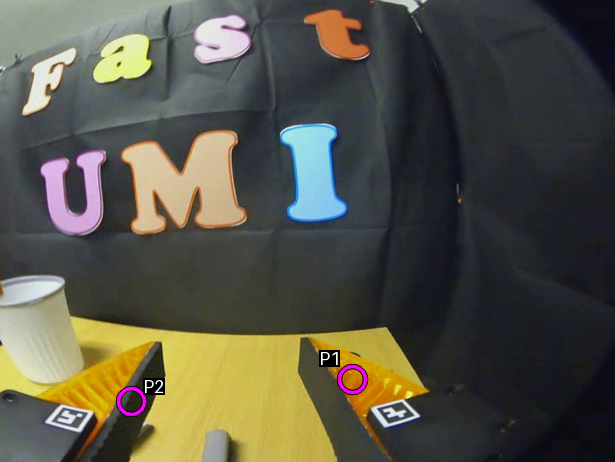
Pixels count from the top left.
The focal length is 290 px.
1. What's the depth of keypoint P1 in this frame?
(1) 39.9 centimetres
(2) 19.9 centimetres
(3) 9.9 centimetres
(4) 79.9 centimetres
(3)
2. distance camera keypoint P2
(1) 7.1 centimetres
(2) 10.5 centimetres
(1)
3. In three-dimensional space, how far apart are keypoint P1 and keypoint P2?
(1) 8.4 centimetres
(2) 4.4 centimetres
(1)
